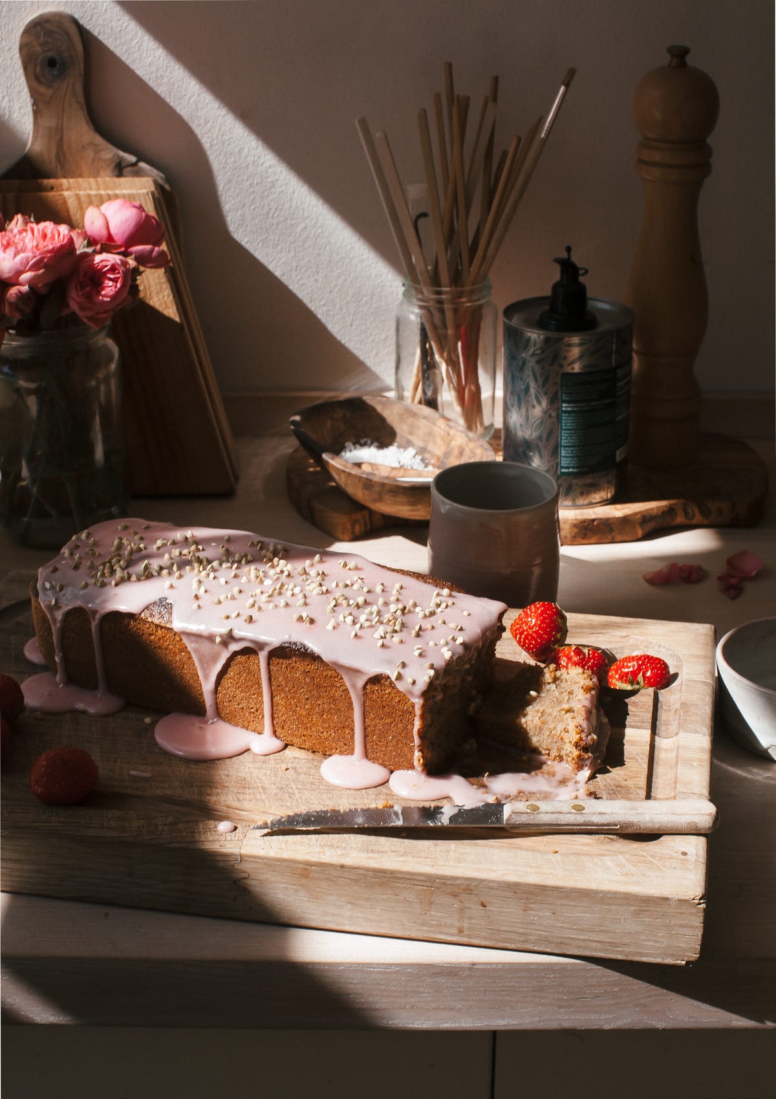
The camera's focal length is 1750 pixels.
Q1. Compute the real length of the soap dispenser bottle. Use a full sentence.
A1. The longest side of the soap dispenser bottle is approximately 16.5 centimeters.

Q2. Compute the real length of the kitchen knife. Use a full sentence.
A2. The longest side of the kitchen knife is approximately 22.3 centimeters.

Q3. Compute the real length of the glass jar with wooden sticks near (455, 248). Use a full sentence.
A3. The longest side of the glass jar with wooden sticks near (455, 248) is approximately 22.9 centimeters.

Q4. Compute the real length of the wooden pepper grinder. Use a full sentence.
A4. The longest side of the wooden pepper grinder is approximately 27.4 centimeters.

